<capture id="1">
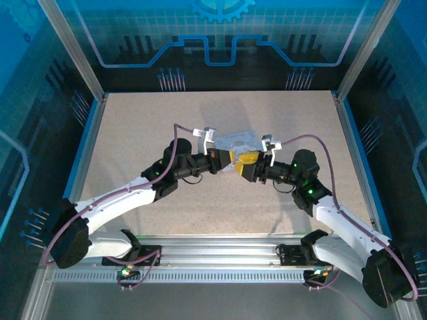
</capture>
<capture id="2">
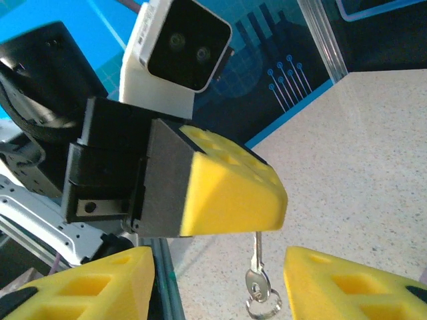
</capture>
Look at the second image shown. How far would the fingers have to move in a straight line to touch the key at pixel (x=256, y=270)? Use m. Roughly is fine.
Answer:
The fingertips are 0.02 m from the key at pixel (x=256, y=270).
